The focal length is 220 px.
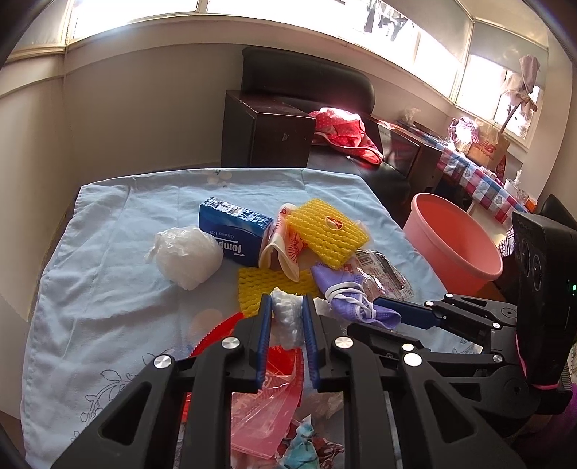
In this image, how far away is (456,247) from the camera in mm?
410

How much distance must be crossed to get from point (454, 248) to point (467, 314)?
0.386 m

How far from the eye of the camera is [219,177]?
1.123ft

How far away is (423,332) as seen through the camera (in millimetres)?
196

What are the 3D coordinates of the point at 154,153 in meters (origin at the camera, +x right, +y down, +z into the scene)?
(-0.764, -0.471, 1.062)

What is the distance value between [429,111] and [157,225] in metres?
2.329

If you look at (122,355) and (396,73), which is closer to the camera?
(122,355)

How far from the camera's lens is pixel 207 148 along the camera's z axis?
1.201m

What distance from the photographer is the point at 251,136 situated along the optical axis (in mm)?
580

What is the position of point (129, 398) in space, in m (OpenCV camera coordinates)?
(-0.050, 0.050, 0.043)

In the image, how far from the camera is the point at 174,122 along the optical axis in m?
0.994

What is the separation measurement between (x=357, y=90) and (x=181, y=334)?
1384mm

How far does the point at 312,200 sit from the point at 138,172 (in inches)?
51.04

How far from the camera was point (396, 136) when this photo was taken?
920 mm

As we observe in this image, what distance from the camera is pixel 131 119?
0.850m

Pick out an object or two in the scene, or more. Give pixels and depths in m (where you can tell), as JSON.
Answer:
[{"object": "pink plastic bin", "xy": [454, 245]}, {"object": "white foam net", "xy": [288, 318]}, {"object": "light blue cloth", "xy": [108, 252], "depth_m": 0.203}, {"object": "white plastic wad", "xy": [188, 258], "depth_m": 0.171}, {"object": "blue tissue pack", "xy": [232, 234], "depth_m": 0.214}, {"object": "red dotted cloth", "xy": [344, 132], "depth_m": 0.938}]

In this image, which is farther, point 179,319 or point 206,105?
point 206,105

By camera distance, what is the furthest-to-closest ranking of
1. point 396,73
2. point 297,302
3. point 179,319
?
point 396,73 > point 179,319 > point 297,302
